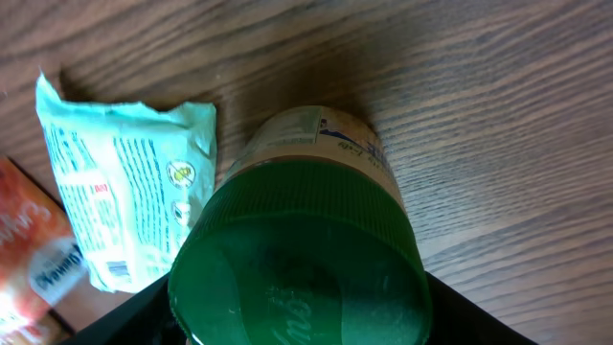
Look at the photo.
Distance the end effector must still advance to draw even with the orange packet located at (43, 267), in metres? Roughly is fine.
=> 0.05 metres
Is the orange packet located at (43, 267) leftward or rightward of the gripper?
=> left
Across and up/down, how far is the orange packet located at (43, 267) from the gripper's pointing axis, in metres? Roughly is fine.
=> left by 0.13 metres and down by 0.04 metres
